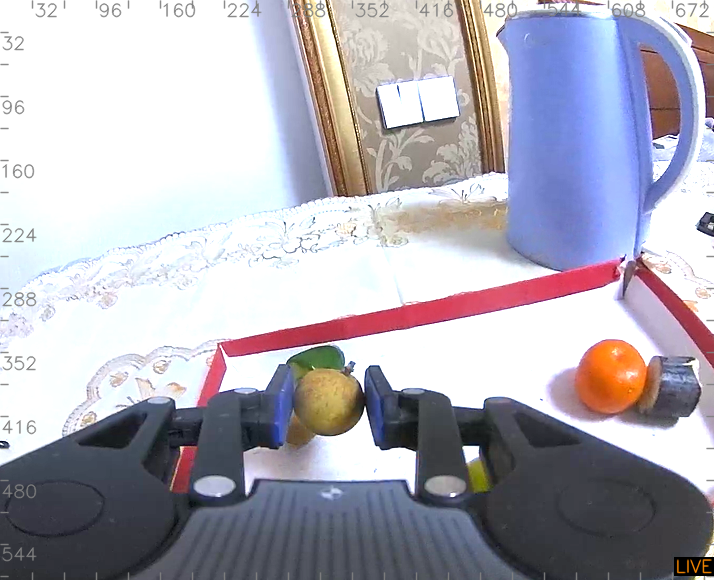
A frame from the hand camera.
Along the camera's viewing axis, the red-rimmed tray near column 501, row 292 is 0.25 metres out.
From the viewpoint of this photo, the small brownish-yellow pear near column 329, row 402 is 0.12 metres away.
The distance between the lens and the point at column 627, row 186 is 0.25 metres.
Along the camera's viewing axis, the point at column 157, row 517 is 0.05 metres out.
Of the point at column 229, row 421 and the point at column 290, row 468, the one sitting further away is the point at column 290, row 468.
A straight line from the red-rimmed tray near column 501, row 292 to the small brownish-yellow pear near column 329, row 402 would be 0.16 metres long.
